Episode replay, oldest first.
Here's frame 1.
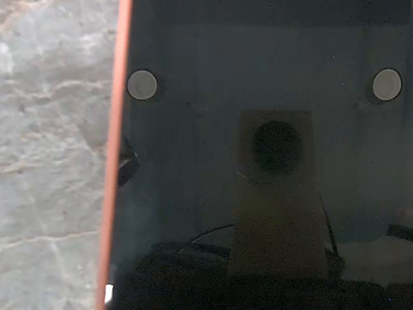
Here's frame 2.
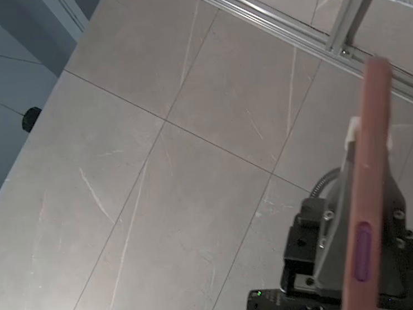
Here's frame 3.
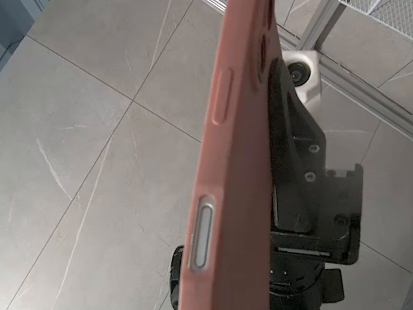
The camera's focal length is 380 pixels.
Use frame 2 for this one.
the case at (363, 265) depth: 12 cm
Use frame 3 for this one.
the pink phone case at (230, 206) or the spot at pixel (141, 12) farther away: The spot at pixel (141, 12)
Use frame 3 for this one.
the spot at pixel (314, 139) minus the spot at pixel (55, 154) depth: -59 cm
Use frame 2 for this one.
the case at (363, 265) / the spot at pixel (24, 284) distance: 82 cm
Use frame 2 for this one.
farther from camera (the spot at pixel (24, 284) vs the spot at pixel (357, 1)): The spot at pixel (24, 284)
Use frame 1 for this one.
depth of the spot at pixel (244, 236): 9 cm
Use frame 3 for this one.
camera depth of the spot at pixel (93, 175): 80 cm
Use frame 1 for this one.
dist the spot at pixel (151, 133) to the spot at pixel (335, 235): 5 cm
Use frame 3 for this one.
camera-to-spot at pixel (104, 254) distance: 77 cm
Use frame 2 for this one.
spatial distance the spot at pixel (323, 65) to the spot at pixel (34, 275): 73 cm
